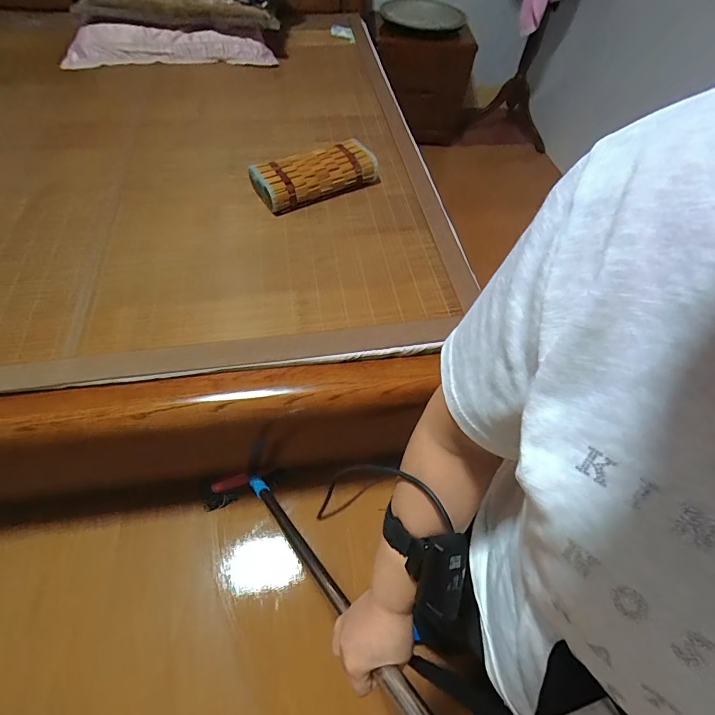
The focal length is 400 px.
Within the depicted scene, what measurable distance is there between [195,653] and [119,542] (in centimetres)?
32.8

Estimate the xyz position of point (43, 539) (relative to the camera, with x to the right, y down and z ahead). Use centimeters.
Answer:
(-79.2, 45.8, 101.8)

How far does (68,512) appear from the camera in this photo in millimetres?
1052

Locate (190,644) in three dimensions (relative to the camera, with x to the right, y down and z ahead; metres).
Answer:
(-0.406, 0.698, 0.982)

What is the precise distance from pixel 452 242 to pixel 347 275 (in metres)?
0.327

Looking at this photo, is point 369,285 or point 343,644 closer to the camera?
point 343,644

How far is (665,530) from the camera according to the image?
0.161m

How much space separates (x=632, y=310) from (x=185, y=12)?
211.2cm

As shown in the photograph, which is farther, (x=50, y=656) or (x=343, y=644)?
(x=50, y=656)

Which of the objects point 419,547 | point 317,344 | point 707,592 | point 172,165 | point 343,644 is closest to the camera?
point 707,592

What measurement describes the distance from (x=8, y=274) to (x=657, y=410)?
124.1 cm

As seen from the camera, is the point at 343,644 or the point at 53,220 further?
the point at 53,220

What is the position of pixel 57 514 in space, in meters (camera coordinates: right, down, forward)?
(-0.779, 0.407, 1.051)

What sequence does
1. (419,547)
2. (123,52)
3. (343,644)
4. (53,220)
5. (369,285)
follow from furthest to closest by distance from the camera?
(123,52) → (53,220) → (369,285) → (343,644) → (419,547)

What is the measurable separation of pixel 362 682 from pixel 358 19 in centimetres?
228.3

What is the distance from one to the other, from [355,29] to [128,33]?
0.949m

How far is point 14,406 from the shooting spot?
78.0 cm

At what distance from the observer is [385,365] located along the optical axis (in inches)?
34.30

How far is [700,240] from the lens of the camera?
149 millimetres

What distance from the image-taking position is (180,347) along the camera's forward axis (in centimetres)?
85.2

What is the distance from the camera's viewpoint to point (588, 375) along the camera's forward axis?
0.184 meters

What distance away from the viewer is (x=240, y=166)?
1227 mm

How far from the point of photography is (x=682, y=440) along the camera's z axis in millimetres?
160
